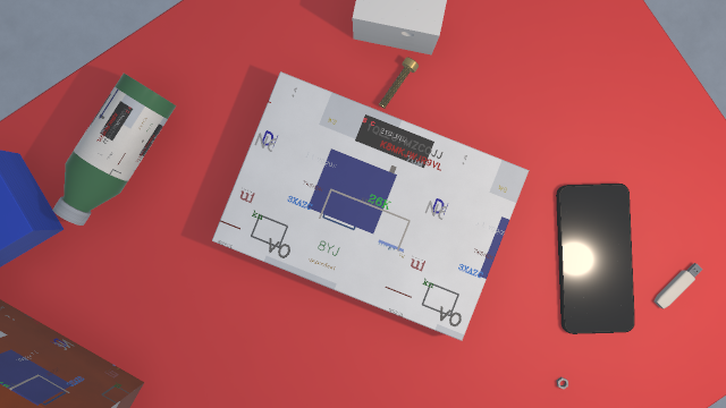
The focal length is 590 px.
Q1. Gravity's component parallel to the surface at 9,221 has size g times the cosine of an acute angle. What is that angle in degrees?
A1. 90 deg

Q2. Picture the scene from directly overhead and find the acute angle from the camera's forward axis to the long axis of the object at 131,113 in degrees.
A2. 32 deg

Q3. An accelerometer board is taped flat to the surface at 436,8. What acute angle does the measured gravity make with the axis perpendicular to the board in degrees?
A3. 0 deg

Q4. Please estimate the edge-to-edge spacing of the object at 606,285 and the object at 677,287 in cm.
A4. 2.1 cm

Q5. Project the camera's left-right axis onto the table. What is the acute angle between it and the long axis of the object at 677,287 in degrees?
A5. 45 deg

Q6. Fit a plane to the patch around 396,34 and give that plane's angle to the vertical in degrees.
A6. 0 deg

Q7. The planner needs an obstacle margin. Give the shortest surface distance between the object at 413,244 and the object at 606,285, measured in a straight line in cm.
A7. 4.1 cm

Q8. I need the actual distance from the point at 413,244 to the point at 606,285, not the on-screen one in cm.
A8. 19.5 cm

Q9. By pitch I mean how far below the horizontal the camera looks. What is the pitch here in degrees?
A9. 89 deg

